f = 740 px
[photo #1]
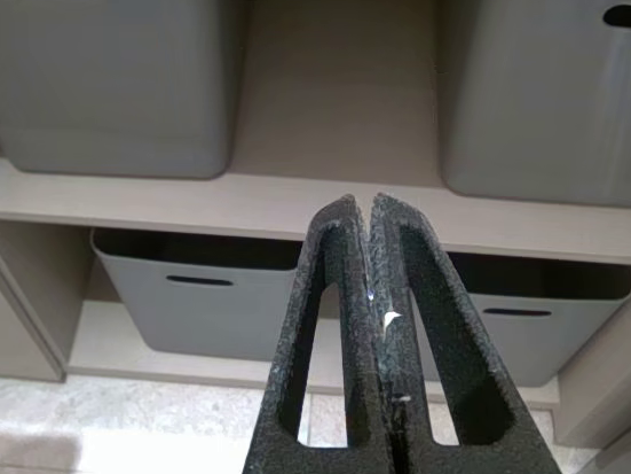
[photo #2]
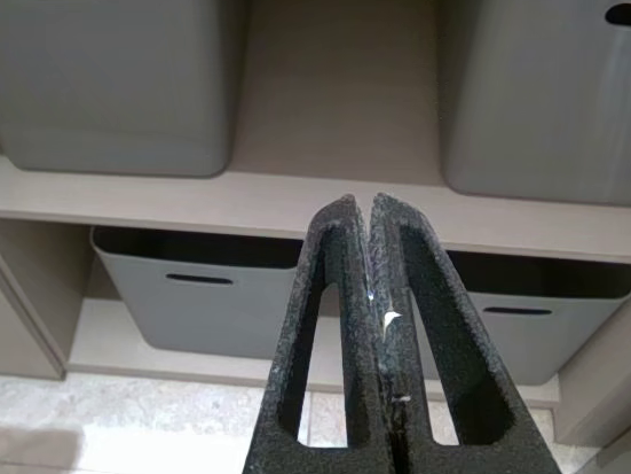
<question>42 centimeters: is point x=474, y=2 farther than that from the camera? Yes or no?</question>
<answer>Yes.</answer>
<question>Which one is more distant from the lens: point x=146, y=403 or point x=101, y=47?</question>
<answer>Point x=146, y=403.</answer>
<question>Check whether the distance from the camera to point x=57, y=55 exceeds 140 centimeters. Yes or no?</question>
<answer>No.</answer>
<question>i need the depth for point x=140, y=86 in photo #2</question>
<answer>63.6 centimeters.</answer>
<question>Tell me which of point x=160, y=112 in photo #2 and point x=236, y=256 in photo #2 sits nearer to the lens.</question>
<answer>Point x=160, y=112 in photo #2.</answer>
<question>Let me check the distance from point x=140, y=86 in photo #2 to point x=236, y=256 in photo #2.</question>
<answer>29.4 centimeters.</answer>
